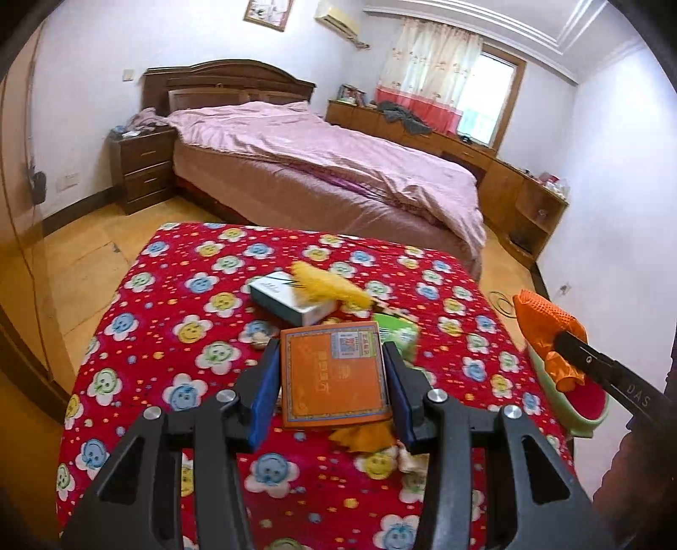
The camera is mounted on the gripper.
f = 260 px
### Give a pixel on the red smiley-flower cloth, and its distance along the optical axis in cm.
(169, 339), 21.9cm

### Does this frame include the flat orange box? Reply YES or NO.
YES

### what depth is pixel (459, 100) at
248.4cm

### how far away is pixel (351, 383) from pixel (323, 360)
1.5cm

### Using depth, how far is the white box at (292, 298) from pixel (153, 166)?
169.7cm

